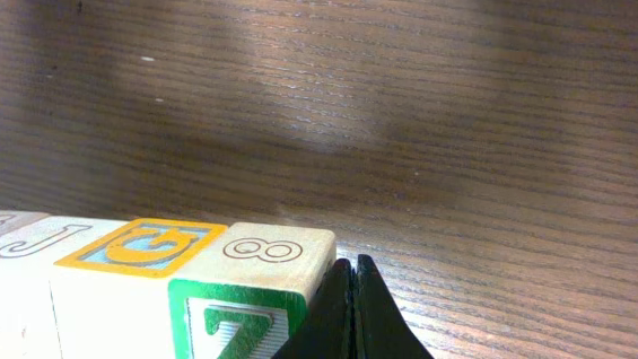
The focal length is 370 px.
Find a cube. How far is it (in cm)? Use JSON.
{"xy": [182, 290], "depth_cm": 7.7}
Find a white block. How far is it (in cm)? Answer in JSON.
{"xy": [24, 252], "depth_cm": 9.1}
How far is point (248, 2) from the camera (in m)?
0.145
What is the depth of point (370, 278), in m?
0.079
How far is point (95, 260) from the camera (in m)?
0.085
